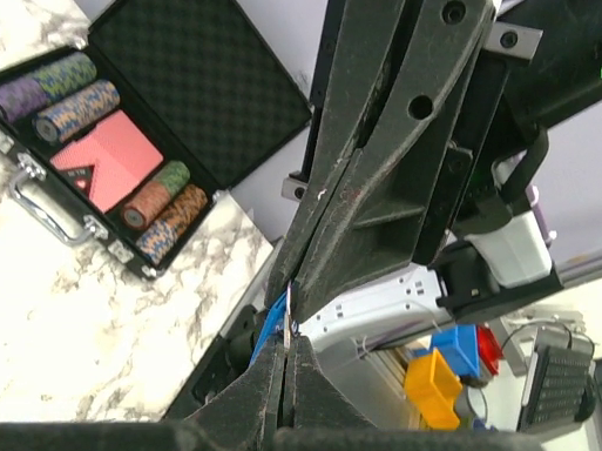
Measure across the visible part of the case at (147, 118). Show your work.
True size ~ 40.3 cm
Endpoints: (25, 207), (260, 37)
Apparent size = sqrt((260 - 25)**2 + (207 - 37)**2) = 290 px
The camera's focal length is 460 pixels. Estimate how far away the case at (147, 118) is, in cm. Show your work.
Distance from the camera = focal length * true size / apparent size = 460 * 40.3 / 290 = 63.9 cm
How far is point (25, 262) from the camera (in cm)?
51.8
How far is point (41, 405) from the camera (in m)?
0.480
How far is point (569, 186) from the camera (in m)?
0.713
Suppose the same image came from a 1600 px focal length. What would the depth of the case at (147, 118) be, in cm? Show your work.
Distance from the camera = focal length * true size / apparent size = 1600 * 40.3 / 290 = 222.3 cm
